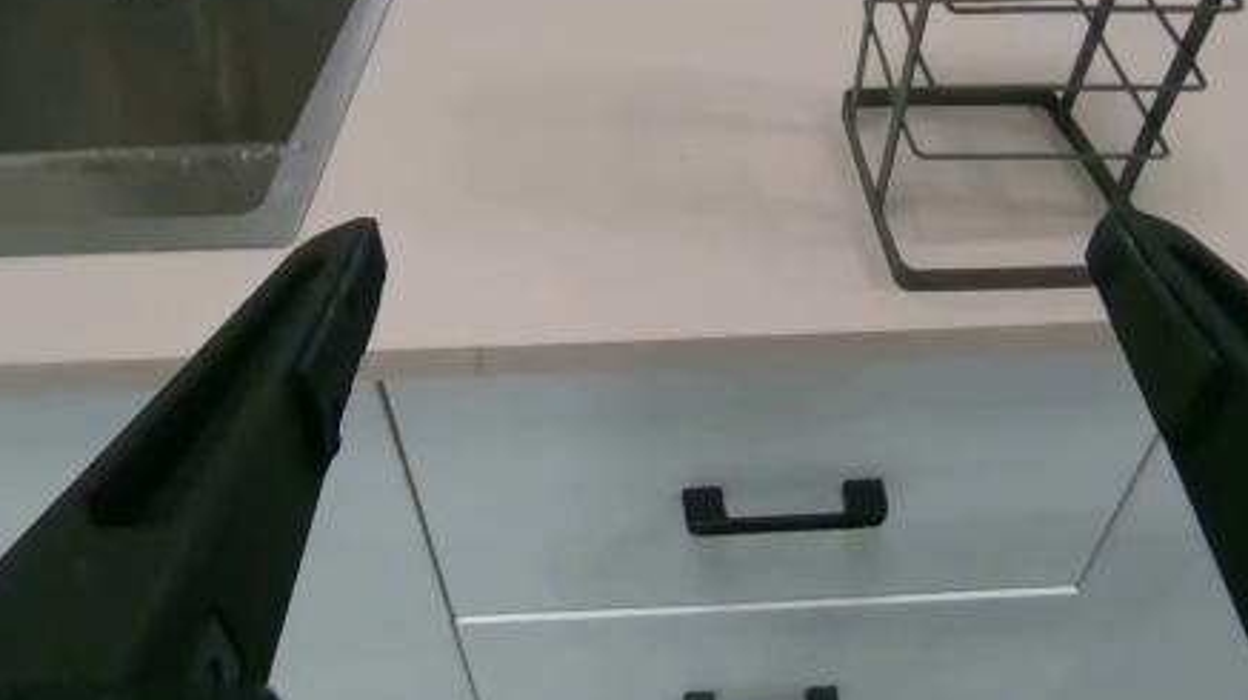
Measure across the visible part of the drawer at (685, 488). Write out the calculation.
True span ≈ 34.7 cm
Edge pixels: (422, 499), (1133, 471)
Apparent span = √((1133 − 422)² + (499 − 471)²) = 712 px
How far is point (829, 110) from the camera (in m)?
0.505
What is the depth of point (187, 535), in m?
0.077
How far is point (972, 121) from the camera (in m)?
0.491
